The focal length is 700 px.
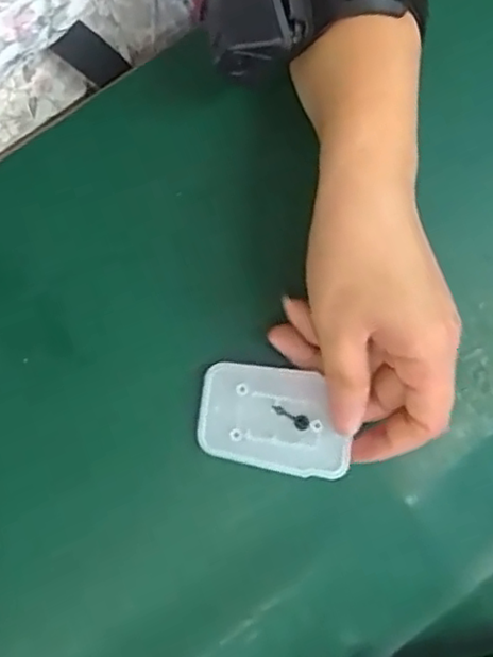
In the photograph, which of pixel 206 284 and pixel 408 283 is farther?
pixel 206 284

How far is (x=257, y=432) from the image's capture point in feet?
1.081

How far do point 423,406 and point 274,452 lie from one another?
0.072m

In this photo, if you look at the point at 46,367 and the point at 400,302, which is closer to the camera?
the point at 400,302

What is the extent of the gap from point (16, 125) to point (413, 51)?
21.4cm

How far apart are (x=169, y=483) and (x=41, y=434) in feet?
0.214

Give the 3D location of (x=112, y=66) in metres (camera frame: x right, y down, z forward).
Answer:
(-0.075, -0.146, 0.367)

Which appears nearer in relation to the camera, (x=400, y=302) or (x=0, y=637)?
(x=400, y=302)

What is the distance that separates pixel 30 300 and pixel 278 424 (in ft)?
0.453

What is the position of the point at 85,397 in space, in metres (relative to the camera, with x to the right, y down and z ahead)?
(-0.079, 0.031, 0.346)

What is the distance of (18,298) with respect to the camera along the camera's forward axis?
348mm

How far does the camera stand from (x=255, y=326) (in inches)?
13.41

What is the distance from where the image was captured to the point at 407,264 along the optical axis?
0.274 meters

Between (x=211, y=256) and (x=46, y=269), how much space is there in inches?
3.36

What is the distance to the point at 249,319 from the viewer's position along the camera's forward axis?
34.1 cm

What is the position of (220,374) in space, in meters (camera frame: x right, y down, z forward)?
(-0.013, 0.020, 0.333)

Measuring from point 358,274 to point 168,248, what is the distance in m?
0.116

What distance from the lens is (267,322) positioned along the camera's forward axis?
1.110 feet

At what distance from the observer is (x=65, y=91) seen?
379 millimetres

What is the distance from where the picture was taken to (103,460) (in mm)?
341

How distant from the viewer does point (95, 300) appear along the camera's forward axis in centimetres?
35.3
